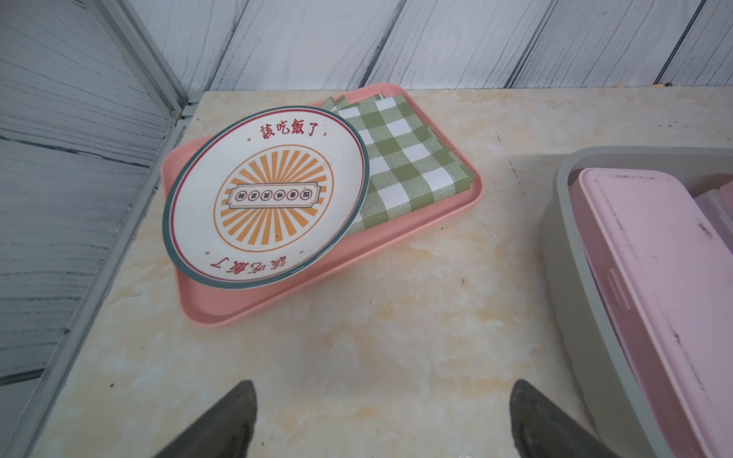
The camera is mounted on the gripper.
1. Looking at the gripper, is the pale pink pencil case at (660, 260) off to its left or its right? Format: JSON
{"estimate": "right"}
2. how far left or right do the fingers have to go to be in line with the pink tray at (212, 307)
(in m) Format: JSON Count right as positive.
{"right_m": -0.135}
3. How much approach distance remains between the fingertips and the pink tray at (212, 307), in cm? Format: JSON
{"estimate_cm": 10.5}
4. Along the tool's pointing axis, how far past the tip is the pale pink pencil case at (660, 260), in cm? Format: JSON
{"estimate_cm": 9.1}
